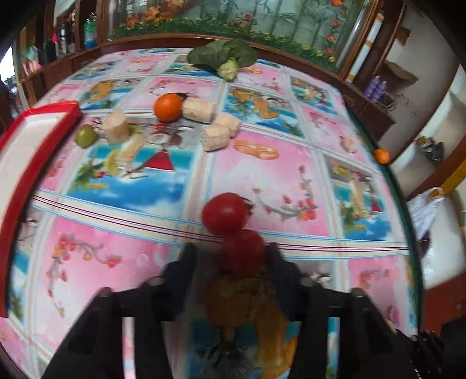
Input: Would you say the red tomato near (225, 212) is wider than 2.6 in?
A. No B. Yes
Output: A
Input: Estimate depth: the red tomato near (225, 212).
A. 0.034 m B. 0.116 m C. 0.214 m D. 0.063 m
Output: B
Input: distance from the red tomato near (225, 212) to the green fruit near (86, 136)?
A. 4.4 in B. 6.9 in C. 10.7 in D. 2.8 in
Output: B
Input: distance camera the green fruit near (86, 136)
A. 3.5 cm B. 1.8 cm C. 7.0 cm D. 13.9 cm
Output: D
